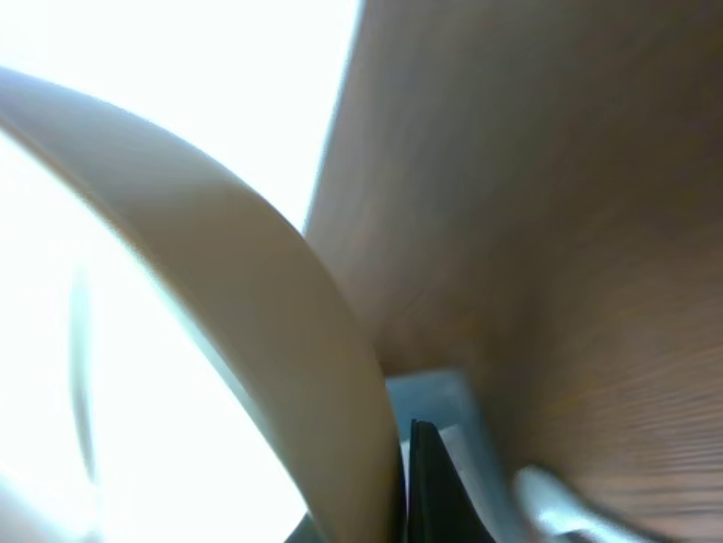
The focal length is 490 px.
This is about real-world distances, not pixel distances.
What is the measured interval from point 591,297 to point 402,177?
0.234 metres

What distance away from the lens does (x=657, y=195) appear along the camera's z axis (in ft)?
0.660

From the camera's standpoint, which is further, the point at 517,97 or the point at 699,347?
the point at 517,97

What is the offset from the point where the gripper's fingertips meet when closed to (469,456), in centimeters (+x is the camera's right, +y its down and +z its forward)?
(6.6, 8.5, 21.9)

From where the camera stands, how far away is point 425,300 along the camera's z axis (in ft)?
1.426

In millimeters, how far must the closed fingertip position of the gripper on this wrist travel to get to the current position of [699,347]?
165

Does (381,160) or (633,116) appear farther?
(381,160)

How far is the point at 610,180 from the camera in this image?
22.3 centimetres

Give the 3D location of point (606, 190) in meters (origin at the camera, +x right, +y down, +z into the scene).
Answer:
(0.116, -0.038, 0.226)

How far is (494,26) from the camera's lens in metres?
0.291

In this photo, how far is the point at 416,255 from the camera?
1.436ft

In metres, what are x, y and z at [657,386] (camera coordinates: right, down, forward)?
(0.134, 0.052, 0.213)

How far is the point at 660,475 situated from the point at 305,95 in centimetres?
45.1

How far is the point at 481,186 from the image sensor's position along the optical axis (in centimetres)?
32.7

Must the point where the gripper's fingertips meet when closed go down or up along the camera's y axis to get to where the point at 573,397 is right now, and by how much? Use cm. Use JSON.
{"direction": "down", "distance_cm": 3.6}

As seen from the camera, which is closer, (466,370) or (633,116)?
(633,116)

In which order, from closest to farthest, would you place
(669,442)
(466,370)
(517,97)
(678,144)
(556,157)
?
(678,144) → (669,442) → (556,157) → (517,97) → (466,370)

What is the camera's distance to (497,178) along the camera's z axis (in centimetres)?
30.9

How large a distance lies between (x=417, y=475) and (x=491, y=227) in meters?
0.268

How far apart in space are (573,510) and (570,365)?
3.42 inches

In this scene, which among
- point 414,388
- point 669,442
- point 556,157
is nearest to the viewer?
point 669,442

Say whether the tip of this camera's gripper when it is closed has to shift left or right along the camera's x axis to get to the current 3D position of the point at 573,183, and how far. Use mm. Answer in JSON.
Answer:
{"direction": "right", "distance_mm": 106}

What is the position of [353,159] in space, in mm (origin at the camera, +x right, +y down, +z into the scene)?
(-8, -128, 561)

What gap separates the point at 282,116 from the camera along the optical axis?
0.533m

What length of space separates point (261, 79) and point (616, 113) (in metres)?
0.363

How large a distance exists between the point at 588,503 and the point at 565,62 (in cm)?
23.9

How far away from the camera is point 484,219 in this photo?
329mm
